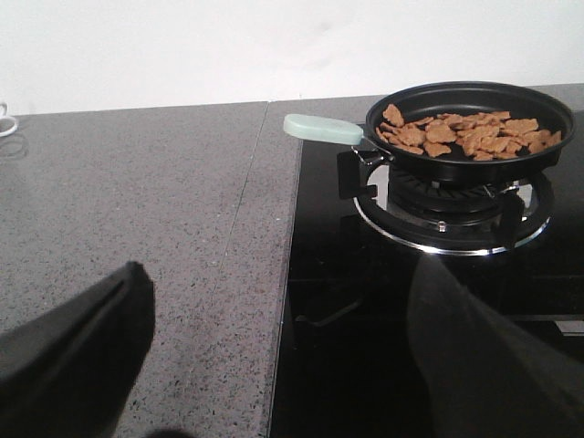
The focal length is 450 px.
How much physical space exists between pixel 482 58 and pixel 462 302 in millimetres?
627

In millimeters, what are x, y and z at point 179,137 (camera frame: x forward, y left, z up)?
(610, 154, 84)

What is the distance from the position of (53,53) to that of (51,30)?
34 millimetres

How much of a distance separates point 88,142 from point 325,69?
34.8cm

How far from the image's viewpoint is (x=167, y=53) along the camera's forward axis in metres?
0.66

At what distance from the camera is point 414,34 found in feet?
2.03

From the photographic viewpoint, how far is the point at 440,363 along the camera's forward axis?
97 millimetres

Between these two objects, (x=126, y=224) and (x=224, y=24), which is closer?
(x=126, y=224)

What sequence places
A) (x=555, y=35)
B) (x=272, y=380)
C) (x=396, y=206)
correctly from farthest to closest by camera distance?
(x=555, y=35) > (x=396, y=206) > (x=272, y=380)

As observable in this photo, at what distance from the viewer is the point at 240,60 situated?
0.66 metres

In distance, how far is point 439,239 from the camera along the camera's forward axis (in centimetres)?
36.5

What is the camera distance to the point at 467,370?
0.286 feet

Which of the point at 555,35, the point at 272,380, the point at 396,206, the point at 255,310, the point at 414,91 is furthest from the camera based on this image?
the point at 555,35

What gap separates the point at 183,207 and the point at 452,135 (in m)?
0.27

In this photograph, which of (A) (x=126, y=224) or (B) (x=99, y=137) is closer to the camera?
(A) (x=126, y=224)

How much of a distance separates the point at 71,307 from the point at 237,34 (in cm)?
60.7

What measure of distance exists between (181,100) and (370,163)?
1.317 ft

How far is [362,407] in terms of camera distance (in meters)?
0.27

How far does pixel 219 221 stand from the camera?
0.45 metres

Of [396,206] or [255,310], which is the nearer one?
[255,310]

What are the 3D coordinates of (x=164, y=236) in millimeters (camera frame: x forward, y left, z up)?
(433, 124, -37)

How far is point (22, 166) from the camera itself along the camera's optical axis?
578mm

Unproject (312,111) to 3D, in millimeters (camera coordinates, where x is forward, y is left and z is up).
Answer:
(642, -28, 125)
